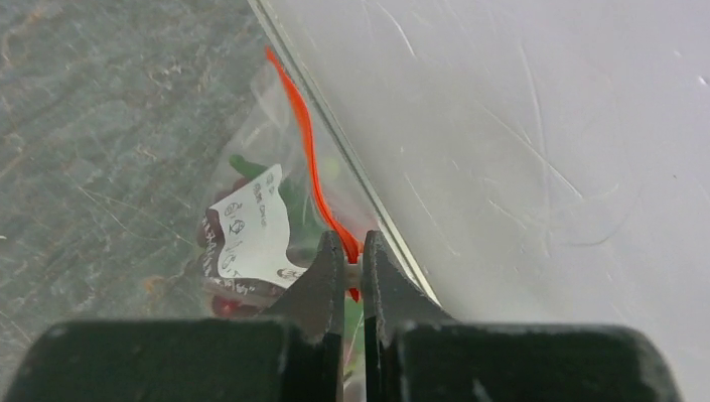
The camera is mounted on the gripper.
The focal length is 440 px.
Q1. Need the closer of the point at <693, 228> and the point at <374, 185> to the camera.
A1. The point at <693, 228>.

Q2. What depth does the camera see the point at <503, 149> at? Give it in inches. Round it.
A2. 16 in.

Q3. Which is nearer to us in this shot, the point at <673, 75> or the point at <345, 206>?
A3. The point at <673, 75>.

Q4. depth from camera for the point at <90, 193>
Give it in inches. Round it.
A4. 17 in.

